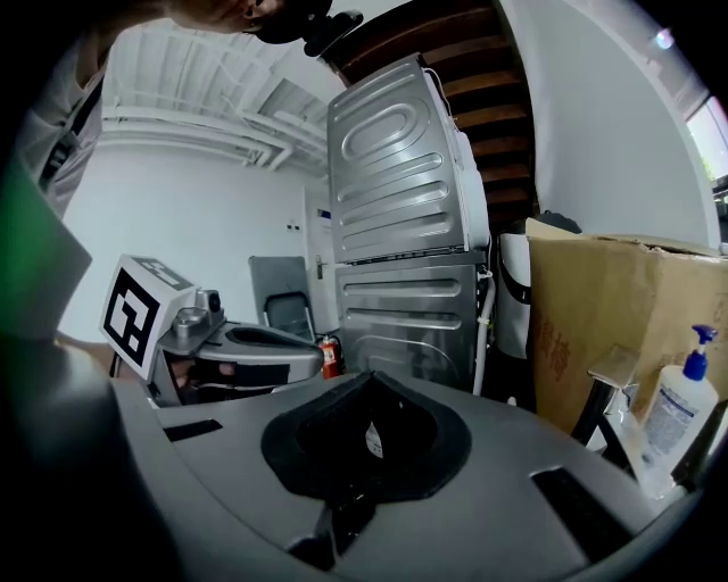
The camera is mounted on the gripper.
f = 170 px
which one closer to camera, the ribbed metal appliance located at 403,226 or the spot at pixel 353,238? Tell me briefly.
That's the ribbed metal appliance located at 403,226.

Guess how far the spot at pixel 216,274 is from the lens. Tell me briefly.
Somewhere near 129.6 centimeters.

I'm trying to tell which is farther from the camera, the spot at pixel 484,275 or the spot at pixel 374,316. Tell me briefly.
the spot at pixel 374,316

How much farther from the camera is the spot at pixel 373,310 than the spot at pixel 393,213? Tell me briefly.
Roughly 9.0 centimeters farther from the camera.

